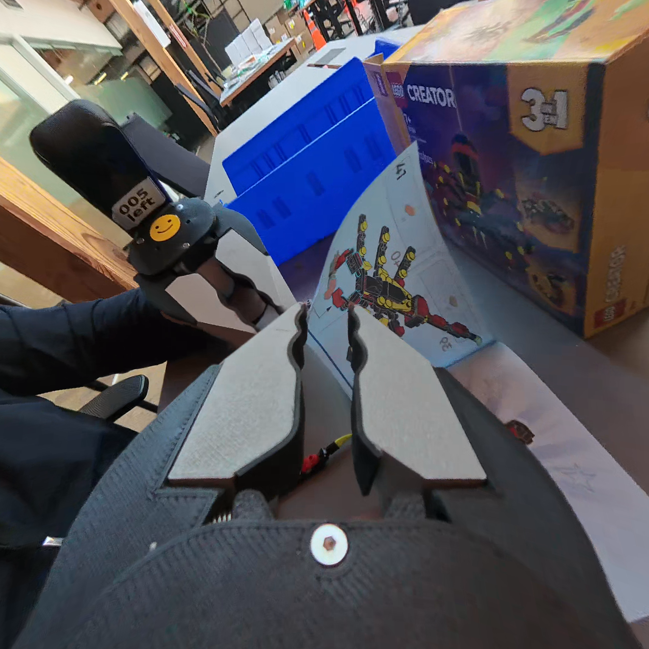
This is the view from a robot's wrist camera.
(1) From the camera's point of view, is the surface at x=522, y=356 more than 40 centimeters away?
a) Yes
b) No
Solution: b
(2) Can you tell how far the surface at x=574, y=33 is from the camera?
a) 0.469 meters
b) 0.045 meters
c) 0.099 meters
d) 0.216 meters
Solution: c
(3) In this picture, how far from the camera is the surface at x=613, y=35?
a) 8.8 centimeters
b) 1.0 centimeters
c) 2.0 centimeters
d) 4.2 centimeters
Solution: a
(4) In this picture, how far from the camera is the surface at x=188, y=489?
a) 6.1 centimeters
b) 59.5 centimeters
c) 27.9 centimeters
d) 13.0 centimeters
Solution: a
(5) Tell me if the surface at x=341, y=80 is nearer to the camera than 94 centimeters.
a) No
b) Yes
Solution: b
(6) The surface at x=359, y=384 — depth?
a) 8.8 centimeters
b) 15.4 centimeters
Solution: a
